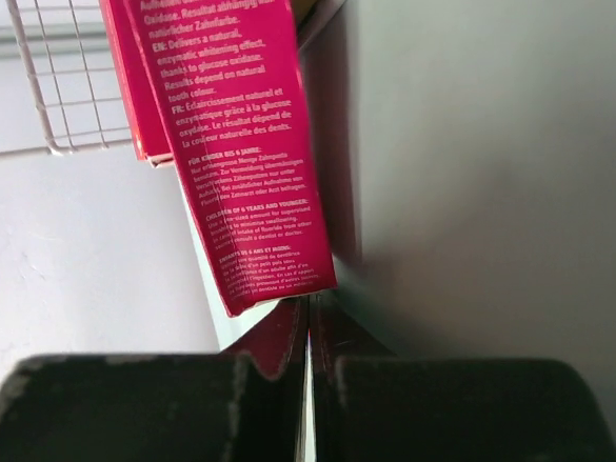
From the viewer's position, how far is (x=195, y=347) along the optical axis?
2.172 ft

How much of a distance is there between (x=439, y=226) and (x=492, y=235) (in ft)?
0.042

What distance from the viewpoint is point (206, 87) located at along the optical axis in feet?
0.295

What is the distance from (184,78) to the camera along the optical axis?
89 millimetres

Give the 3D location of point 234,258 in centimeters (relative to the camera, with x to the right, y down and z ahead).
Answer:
(-1.9, 0.7, 10.7)

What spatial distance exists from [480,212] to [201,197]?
0.064 meters

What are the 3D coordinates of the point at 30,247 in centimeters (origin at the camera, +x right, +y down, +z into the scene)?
(-38.8, 2.4, 57.4)

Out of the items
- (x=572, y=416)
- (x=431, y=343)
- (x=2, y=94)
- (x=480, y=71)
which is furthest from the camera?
(x=2, y=94)

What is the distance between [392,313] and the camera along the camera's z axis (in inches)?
4.04

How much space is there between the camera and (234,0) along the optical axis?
0.083m

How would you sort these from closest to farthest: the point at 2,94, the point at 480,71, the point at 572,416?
1. the point at 572,416
2. the point at 480,71
3. the point at 2,94

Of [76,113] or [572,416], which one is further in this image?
[76,113]

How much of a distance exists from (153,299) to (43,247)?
0.167 metres

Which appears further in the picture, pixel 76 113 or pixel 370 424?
pixel 76 113

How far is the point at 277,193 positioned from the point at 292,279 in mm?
24

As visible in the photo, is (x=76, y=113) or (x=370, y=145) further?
(x=76, y=113)

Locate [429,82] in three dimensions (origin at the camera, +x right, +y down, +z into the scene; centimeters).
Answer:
(2.1, -2.6, 7.1)

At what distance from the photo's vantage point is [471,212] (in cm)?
6.9

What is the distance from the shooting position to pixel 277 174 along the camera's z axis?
0.098 metres

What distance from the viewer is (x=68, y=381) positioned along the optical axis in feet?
0.107

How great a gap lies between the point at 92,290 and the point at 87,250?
0.059 m

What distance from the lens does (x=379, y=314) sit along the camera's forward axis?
0.109m
